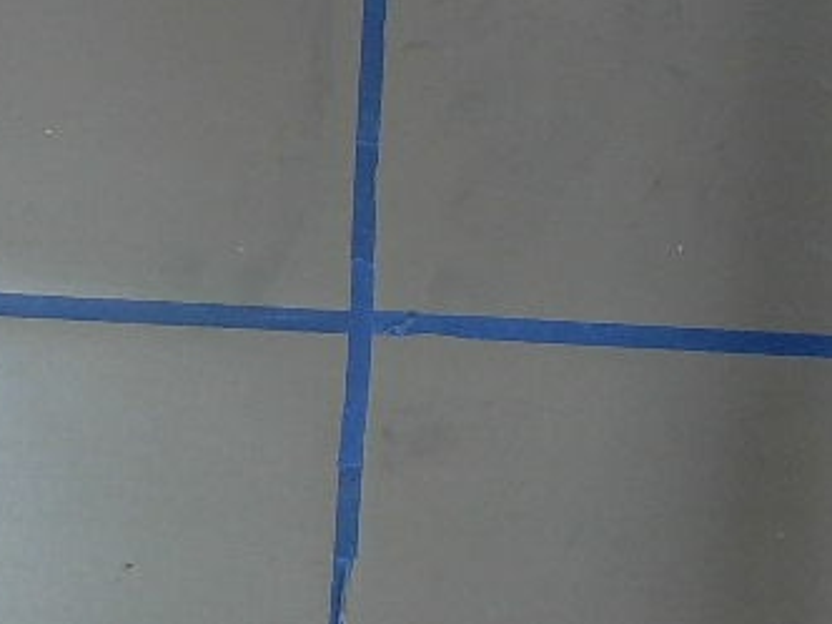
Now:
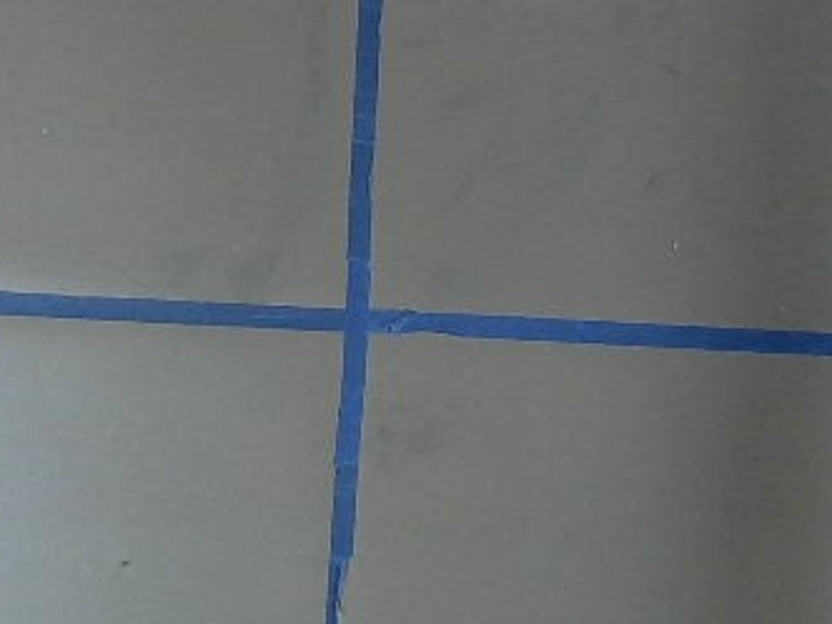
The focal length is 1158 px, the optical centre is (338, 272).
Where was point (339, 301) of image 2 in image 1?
[344, 303]
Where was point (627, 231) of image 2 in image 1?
[632, 233]
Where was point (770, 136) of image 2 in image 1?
[775, 138]
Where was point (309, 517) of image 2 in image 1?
[313, 519]
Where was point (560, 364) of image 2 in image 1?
[564, 366]
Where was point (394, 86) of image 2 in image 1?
[398, 88]
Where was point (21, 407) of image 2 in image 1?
[25, 409]
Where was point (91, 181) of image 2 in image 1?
[95, 183]
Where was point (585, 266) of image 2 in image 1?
[589, 269]
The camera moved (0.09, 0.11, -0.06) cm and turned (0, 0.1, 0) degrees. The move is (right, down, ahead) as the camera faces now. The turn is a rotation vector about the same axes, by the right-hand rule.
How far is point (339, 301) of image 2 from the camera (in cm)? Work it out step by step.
Same point in image 1: (344, 303)
Lens distortion: small
Without the rotation = (344, 303) rotated by (0, -0.1, 0) degrees = (342, 303)
Shift in x = 342 - 339 = 3 px, too small to triangulate
Depth ≈ 50.0 cm
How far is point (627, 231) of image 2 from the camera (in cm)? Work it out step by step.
Same point in image 1: (632, 233)
Lens distortion: small
Without the rotation = (632, 233) rotated by (0, -0.1, 0) degrees = (630, 233)
Shift in x = 630 - 627 = 3 px, too small to triangulate
Depth ≈ 50.1 cm
